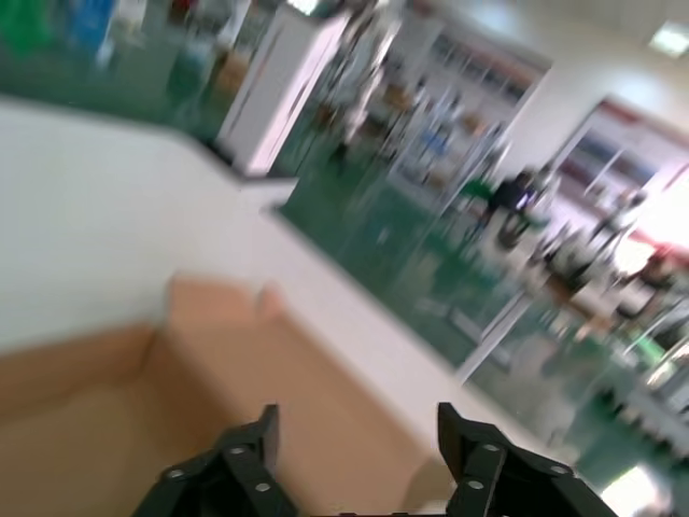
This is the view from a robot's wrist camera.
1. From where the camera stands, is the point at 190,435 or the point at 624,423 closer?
The point at 190,435
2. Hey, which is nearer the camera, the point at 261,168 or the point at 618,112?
The point at 261,168
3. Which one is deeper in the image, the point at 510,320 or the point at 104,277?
The point at 510,320
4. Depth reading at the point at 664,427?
2.47 metres
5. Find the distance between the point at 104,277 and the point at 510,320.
1.65 metres
